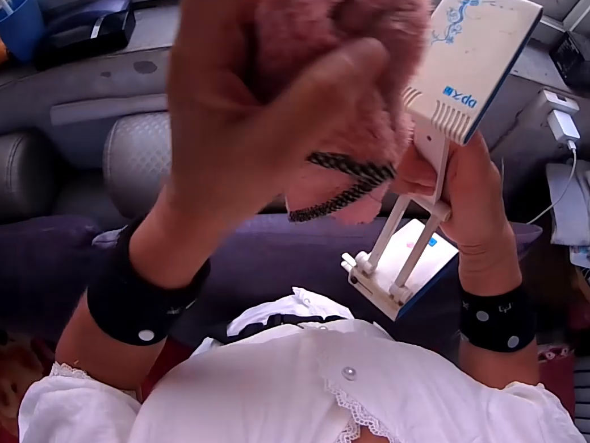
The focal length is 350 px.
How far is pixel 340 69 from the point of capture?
9.0 cm

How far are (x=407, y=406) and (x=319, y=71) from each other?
18.2 centimetres

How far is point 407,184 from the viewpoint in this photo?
0.221 meters

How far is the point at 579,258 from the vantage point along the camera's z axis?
533 millimetres

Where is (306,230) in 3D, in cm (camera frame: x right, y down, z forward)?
(1.5, 1.2, 46.0)

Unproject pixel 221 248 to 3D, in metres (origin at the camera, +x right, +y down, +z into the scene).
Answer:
(-0.097, 0.034, 0.450)

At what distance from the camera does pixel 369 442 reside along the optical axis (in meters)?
0.159

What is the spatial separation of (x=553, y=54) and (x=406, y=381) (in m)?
0.625

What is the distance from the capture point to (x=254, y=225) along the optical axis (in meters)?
0.453

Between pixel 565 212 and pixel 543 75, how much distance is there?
0.292 metres

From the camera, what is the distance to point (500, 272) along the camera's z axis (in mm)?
225

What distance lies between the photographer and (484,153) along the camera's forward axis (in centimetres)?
17.5

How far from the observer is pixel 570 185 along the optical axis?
554mm

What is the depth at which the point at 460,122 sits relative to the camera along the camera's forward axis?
15.7 cm

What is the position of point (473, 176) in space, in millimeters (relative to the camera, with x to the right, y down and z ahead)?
(102, -27, 182)

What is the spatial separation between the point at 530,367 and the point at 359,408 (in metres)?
0.194

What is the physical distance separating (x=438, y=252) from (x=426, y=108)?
7.03 inches
